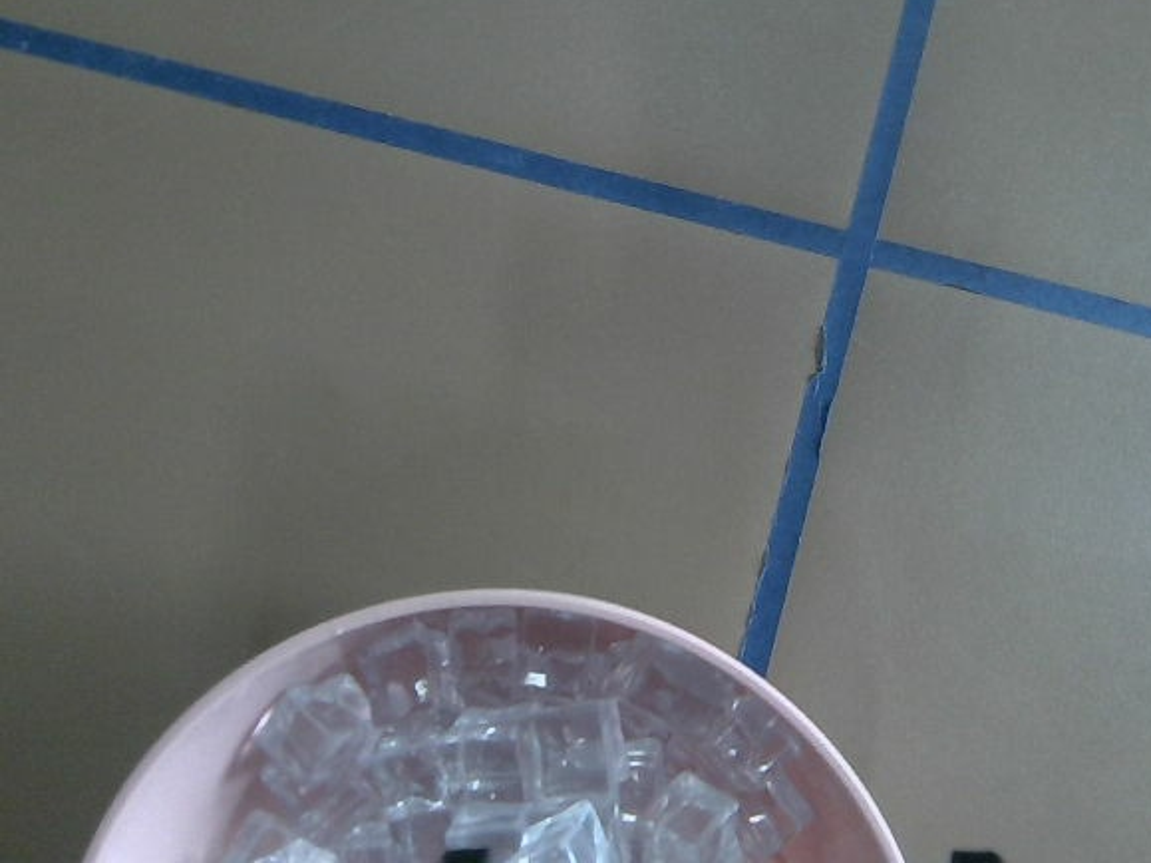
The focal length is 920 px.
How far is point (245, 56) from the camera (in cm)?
31.2
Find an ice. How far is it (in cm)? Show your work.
Location: (571, 834)
Edge pixels: (525, 831), (605, 831)
Size in the image = 605 - 525 = 80 px
Real size ≈ 2.1 cm
Depth = focal length · real size / size in the image = 920 · 2.1 / 80 = 24.1 cm
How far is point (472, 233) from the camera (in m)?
0.312
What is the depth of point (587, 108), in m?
0.313
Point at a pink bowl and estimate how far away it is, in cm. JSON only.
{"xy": [169, 814], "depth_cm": 23.2}
